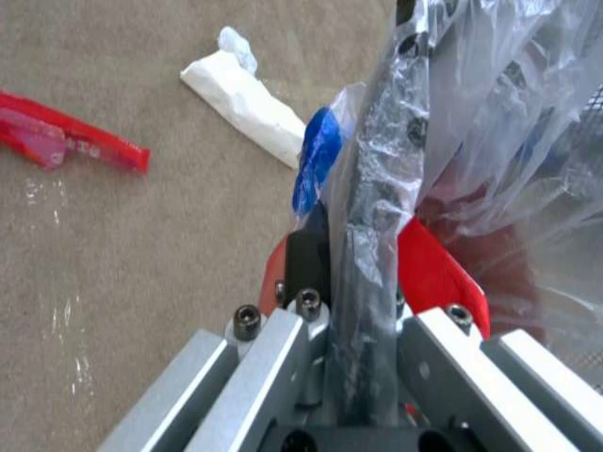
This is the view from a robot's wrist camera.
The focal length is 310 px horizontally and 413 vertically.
* **real distance the white tissue wad at (x=245, y=106) to the red wrapper at (x=69, y=139) (cm):** 29
* **the red wrapper at (x=69, y=139) distance from viewpoint (cm):** 42
* **spatial distance the surface at (x=98, y=253) to the surface at (x=97, y=147) (cm):** 12
* **the white tissue wad at (x=245, y=106) distance from viewpoint (cm):** 60
* **deeper of the surface at (x=215, y=285) and the surface at (x=415, y=343):** surface at (x=215, y=285)
